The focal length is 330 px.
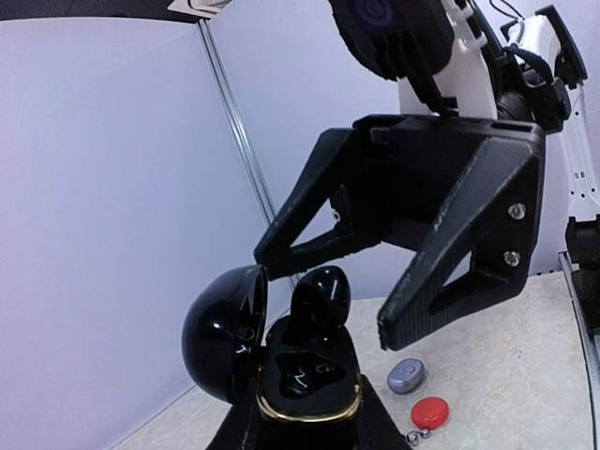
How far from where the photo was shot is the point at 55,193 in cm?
52.3

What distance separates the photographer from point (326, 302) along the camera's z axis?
0.287ft

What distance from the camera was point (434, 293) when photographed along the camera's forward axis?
0.288 ft

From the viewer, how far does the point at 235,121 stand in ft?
3.071

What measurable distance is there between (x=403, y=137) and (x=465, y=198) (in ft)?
0.189

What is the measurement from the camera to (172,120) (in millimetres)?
775

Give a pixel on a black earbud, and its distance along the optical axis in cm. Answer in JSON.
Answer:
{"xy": [317, 305], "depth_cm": 8.9}

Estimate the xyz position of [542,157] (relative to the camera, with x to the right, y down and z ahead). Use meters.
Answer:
(0.082, -0.023, 0.090)

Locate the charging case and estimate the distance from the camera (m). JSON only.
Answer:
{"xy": [309, 392], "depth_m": 0.066}

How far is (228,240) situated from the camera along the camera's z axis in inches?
33.69

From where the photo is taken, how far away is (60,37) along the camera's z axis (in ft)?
1.740

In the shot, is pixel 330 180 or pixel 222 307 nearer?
pixel 222 307

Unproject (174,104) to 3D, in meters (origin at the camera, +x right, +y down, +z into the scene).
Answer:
(-0.331, -0.318, 0.787)

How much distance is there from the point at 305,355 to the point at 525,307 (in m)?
0.569

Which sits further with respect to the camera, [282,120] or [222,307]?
[282,120]

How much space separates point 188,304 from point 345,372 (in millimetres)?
721

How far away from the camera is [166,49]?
78.2 cm

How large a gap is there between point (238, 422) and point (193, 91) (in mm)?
933

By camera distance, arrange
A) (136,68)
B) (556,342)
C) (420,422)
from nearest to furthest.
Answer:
1. (420,422)
2. (556,342)
3. (136,68)

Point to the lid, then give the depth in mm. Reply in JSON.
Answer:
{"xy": [223, 333], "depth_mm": 72}
